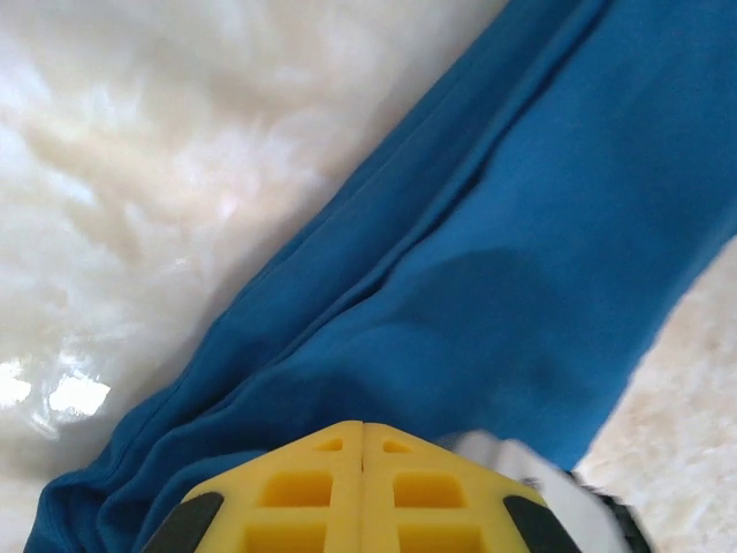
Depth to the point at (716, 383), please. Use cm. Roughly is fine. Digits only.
37
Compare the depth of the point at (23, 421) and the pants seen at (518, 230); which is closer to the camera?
point at (23, 421)
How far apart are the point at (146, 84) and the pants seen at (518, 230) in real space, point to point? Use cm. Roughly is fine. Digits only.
17
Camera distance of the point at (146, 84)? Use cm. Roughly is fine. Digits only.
15
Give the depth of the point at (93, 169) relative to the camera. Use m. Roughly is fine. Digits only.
0.15
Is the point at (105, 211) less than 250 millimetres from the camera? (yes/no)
yes
